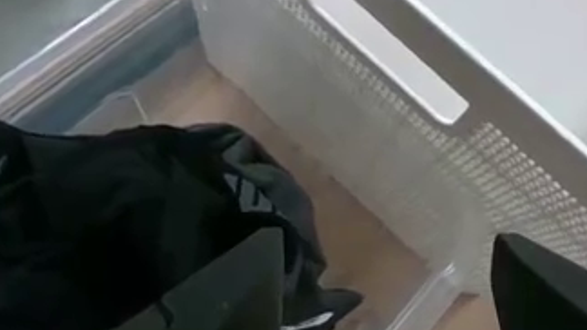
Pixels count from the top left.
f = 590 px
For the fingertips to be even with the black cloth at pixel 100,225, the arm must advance 84 mm.
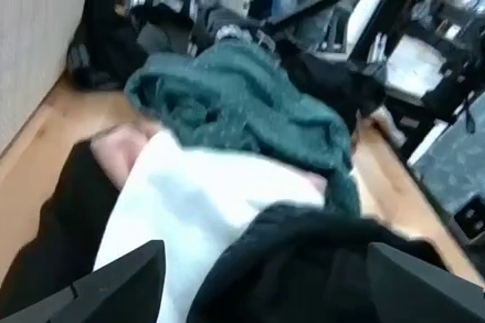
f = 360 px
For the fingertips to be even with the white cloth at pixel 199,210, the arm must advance 87 mm.
